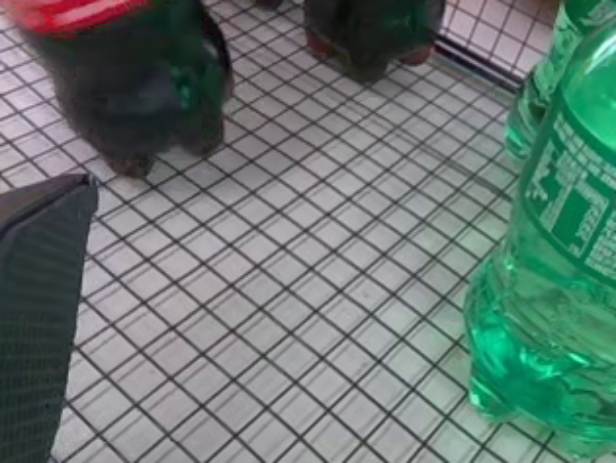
Operator: Find the distance between the spot at <509, 122> and the camera.
Robot: In camera coordinates, the spot at <509, 122> has a depth of 33.2 cm.
Operator: depth of the spot at <493, 340>
Robot: In camera coordinates, the spot at <493, 340> has a depth of 22.4 cm.
Operator: Distance of the spot at <433, 415> from the lens?
Robot: The distance from the camera to the spot at <433, 415> is 24.2 cm.
Operator: Given the spot at <137, 190> and the spot at <401, 452>, return the one farther from the camera.
Robot: Between the spot at <137, 190> and the spot at <401, 452>, the greater distance from the camera belongs to the spot at <137, 190>.
